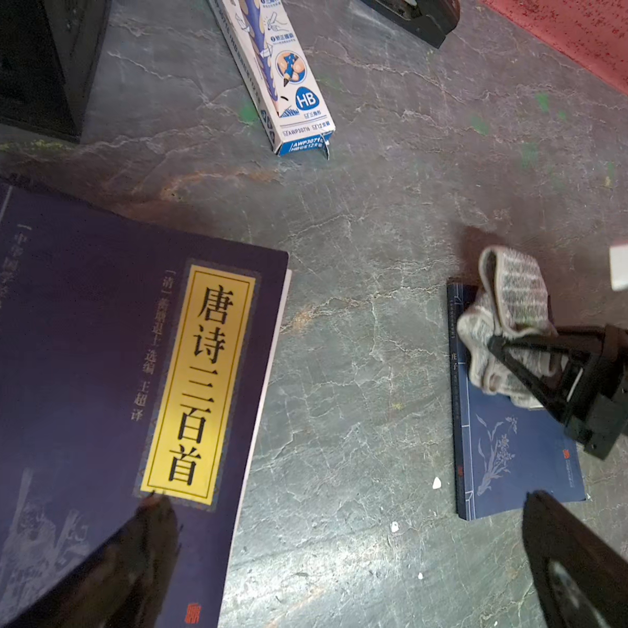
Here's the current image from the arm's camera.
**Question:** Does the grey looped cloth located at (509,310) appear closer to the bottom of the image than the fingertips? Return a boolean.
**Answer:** false

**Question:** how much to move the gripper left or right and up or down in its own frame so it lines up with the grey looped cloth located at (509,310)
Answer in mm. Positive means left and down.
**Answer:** -135, +46

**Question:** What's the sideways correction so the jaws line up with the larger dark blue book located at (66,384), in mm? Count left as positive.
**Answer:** +115

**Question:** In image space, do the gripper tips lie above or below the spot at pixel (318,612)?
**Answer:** above

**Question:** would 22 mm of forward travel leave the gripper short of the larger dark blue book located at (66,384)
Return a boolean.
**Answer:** true

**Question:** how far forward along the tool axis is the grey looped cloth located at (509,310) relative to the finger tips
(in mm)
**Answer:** 204

